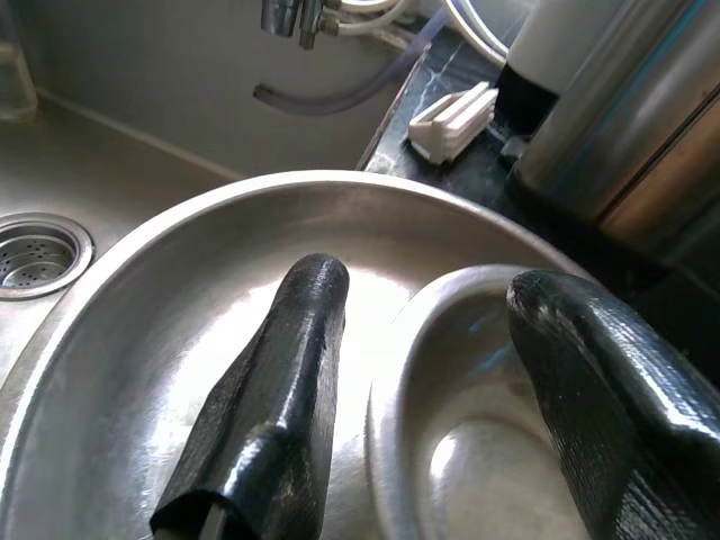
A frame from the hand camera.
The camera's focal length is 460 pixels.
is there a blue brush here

No.

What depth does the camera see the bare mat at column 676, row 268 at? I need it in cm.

The camera can't see the bare mat from here.

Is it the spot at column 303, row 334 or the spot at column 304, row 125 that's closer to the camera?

The spot at column 303, row 334.

